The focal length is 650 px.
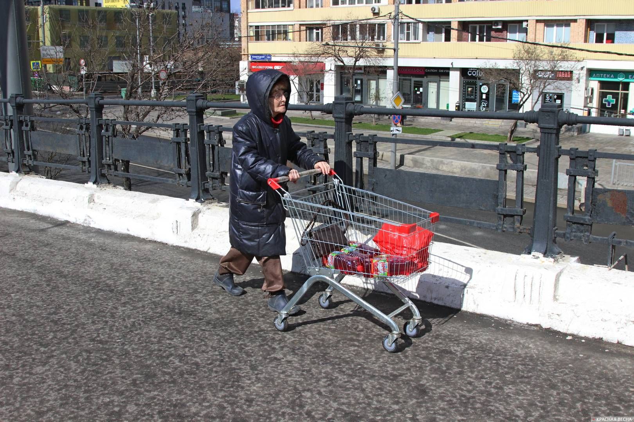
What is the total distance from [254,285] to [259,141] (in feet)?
4.99

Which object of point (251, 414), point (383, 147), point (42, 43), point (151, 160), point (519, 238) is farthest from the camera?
point (383, 147)

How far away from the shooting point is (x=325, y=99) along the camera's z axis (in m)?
59.0

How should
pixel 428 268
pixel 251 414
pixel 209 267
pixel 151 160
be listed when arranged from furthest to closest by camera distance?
pixel 151 160 > pixel 209 267 > pixel 428 268 > pixel 251 414

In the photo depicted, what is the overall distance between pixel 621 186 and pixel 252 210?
77.9ft

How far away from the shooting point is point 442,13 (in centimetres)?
5206

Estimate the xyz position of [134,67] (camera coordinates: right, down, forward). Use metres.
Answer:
(-5.46, -4.29, 19.31)

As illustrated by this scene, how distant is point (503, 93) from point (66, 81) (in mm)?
35815

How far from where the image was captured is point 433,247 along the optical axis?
5.62 metres

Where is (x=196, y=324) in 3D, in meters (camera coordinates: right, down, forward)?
(-0.92, 0.86, 4.92)

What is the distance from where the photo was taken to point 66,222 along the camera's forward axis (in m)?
8.11

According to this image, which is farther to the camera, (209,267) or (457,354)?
(209,267)

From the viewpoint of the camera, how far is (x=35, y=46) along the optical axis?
60250mm

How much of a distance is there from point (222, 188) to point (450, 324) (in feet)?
10.7

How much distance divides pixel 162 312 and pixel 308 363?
151cm

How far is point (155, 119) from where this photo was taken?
72.0 ft

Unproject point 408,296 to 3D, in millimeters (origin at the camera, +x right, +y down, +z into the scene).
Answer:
(772, 720, 5449)

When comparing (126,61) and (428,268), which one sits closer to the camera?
(428,268)

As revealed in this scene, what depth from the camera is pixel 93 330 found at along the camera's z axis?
189 inches

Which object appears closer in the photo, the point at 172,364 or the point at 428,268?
the point at 172,364

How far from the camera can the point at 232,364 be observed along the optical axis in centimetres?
422

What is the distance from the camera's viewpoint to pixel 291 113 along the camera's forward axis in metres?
54.9

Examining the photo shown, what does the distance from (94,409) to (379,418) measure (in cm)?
160
